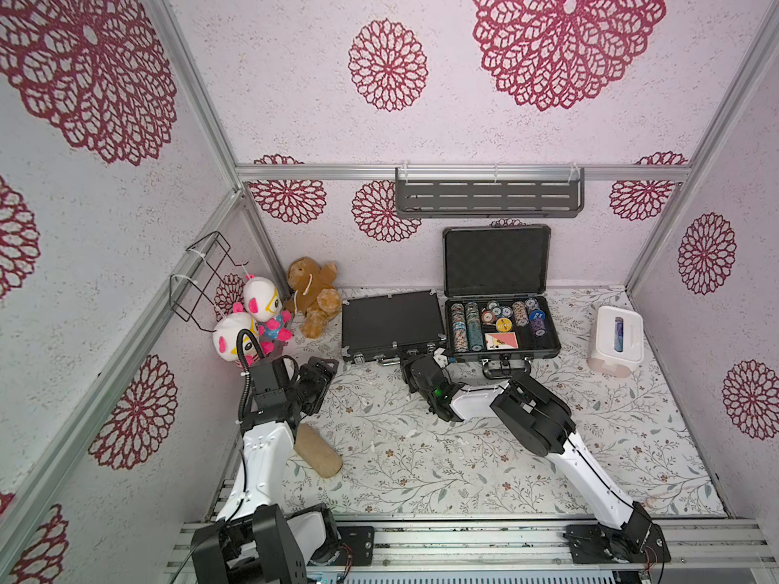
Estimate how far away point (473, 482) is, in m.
0.841
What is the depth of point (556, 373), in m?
1.031
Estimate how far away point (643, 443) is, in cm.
90.3
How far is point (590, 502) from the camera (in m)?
0.660
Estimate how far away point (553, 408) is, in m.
0.638
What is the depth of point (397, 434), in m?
0.914
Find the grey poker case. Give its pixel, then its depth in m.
(499, 315), 1.137 m
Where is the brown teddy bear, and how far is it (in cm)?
(316, 298), 101.2 cm
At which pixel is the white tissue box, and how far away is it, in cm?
(620, 349), 98.8 cm
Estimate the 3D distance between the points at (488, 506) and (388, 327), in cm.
54.0
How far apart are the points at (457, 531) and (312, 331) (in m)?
0.635
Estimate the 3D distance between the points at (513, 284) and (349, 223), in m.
0.535
